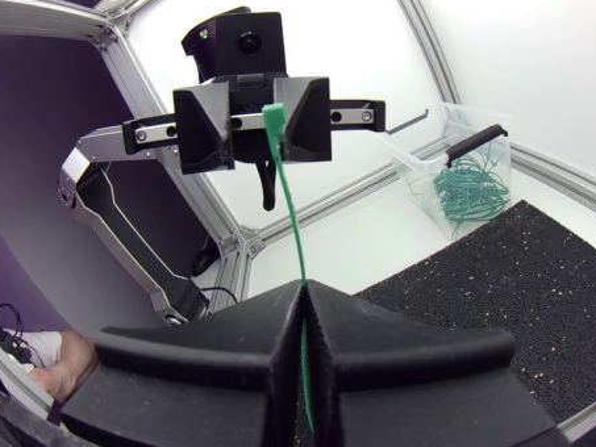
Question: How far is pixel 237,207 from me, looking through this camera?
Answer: 83.1 cm.

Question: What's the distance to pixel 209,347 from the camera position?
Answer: 4.1 cm.

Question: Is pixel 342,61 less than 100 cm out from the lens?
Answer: Yes.

